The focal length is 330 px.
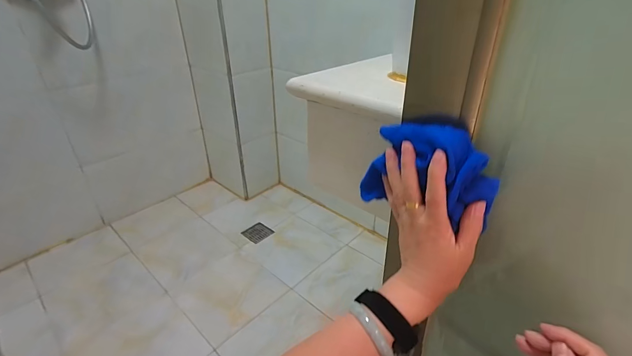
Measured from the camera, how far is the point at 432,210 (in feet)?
1.061

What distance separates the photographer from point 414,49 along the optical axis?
0.327m

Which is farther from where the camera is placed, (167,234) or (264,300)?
(167,234)

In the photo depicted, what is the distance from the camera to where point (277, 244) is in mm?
1396

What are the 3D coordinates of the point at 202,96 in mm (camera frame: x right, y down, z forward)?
(-588, -422, 1719)

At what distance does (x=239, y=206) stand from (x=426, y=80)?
4.738ft

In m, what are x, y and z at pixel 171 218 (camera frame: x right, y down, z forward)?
(-0.700, 0.194, 1.599)

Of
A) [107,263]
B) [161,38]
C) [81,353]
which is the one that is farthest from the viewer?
[161,38]

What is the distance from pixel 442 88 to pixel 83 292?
54.78 inches

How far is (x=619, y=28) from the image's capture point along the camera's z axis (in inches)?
8.79

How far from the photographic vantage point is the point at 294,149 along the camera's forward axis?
1750 millimetres

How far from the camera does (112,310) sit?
1.176 m

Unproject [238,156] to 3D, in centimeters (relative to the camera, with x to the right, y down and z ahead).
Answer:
(-37.0, -10.1, 158.7)

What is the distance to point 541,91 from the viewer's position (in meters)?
0.268

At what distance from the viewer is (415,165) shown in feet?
1.079

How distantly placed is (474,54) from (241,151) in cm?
138.3

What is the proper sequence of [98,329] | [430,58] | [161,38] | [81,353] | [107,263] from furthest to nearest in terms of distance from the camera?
[161,38], [107,263], [98,329], [81,353], [430,58]

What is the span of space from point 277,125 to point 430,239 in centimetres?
139.3

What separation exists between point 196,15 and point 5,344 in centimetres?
141.9

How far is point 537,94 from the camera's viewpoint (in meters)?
0.270

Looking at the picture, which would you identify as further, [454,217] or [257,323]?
[257,323]

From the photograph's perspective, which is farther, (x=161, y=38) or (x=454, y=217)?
(x=161, y=38)

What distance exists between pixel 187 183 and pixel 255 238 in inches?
25.80
